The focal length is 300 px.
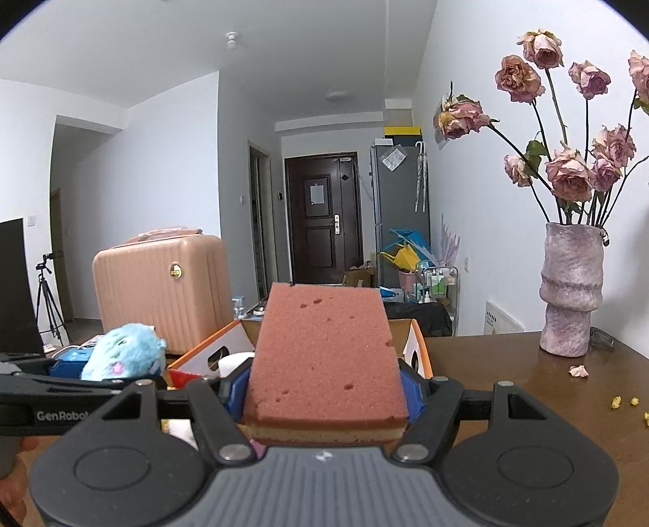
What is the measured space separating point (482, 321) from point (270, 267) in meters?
3.048

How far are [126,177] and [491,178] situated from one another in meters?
3.478

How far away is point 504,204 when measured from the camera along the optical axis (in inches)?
44.01

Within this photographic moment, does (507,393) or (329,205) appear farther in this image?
(329,205)

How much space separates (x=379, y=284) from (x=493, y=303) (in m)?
1.904

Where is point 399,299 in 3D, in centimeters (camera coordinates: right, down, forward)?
(68.0, 6.1, 274.5)

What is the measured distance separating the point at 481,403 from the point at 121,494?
9.7 cm

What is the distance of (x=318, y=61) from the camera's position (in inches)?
93.54

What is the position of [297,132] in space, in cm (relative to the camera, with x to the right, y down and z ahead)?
(-45.0, -258.2, 437.8)

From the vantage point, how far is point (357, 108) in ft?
12.333

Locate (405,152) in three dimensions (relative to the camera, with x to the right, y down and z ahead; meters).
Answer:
(0.799, -1.411, 2.728)

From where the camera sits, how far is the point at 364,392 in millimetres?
114

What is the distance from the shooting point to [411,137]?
9.056ft

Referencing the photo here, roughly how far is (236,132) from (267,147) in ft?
3.498

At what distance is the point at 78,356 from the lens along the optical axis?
397 mm

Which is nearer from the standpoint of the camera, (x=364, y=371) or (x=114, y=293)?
(x=364, y=371)

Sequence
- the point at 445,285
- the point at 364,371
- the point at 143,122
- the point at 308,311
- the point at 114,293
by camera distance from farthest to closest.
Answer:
the point at 143,122
the point at 445,285
the point at 114,293
the point at 308,311
the point at 364,371

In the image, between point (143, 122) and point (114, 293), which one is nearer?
point (114, 293)

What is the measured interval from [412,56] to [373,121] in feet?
6.493

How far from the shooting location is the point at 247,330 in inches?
22.30

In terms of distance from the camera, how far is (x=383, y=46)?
2.054 meters

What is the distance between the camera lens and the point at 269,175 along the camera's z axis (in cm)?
401.1

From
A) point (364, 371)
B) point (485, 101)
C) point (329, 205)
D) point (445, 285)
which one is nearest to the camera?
point (364, 371)
